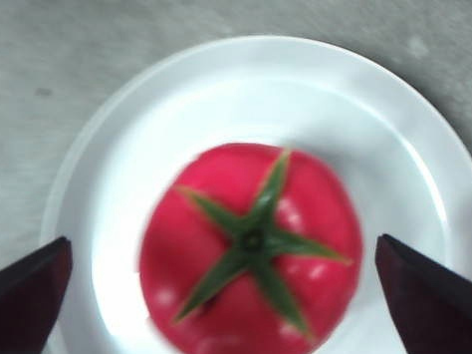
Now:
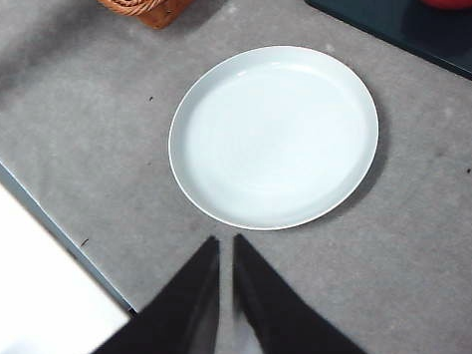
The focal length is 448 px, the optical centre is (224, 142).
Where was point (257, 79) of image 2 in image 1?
[249, 97]
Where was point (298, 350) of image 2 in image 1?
on the gripper
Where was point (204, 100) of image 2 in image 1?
[137, 127]
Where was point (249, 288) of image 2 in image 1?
on the gripper
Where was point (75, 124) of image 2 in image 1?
out of view
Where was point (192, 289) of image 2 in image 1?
on the gripper
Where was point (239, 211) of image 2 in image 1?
out of view
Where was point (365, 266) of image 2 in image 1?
out of view
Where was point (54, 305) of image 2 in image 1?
out of view
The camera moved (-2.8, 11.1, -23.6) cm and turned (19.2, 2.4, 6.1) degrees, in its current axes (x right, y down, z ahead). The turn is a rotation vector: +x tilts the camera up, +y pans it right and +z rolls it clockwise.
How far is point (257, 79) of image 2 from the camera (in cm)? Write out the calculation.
In image 1: (249, 97)
Lens distortion: small
Corrected for the turn = (249, 97) rotated by (-19.2, -2.4, -6.1) degrees = (234, 247)
Disparity in y = 247 - 79 = 168 px
Pixels from centre = 247 - 142 = 105 px
Depth = (focal length · move down - pixels from centre · move ahead) / disparity = (448 · 11.1 - 105 · (-23.6)) / 168 = (4972.8 - (-2478)) / 168 = 7450.8 / 168 = 44.4 cm
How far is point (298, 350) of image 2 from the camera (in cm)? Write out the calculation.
In image 1: it moves with the camera, so can't triangulate
Depth by eye ≈ 7.1 cm
